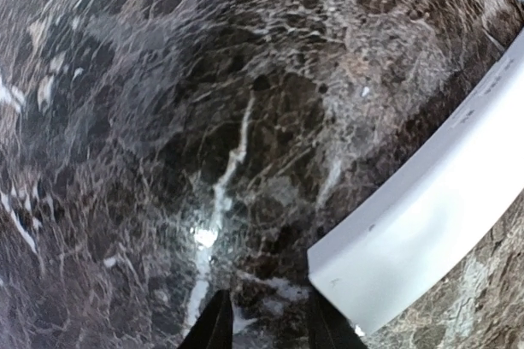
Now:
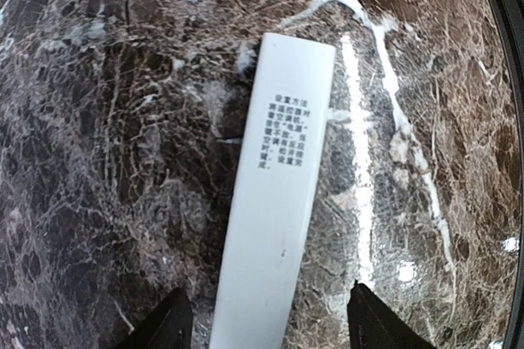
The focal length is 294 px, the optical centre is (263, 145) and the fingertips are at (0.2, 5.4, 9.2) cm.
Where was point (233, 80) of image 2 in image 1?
[512, 1]
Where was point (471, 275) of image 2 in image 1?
out of view
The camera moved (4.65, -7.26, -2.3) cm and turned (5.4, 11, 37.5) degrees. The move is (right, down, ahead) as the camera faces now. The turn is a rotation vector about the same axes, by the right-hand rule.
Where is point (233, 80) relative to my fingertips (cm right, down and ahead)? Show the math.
In image 1: (512, 1)
Lens distortion: too large to triangulate
Depth ≈ 13.0 cm
Right of the camera = (x − centre x) × depth ÷ focal length = (233 − 263) × 13.0 ÷ 294 = -1.3 cm
Down from the camera = (y − centre y) × depth ÷ focal length = (80 − 145) × 13.0 ÷ 294 = -2.9 cm
Offset = (right, down, depth) − fingertips = (-1.3, -2.9, 13.0) − (0.2, 5.4, 9.2) = (-1.5, -8.3, 3.8) cm
Would closing now pinch that exact spot? no
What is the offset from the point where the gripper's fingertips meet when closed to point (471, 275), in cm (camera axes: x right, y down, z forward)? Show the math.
In image 1: out of view, so can't triangulate
Depth ≈ 13.0 cm
Right of the camera ≈ 12.1 cm
Down from the camera ≈ 7.6 cm
Offset = (right, down, depth) − fingertips = (12.1, 7.6, 13.0) − (0.2, 5.4, 9.2) = (11.9, 2.2, 3.8) cm
Would closing now pinch that exact spot? no
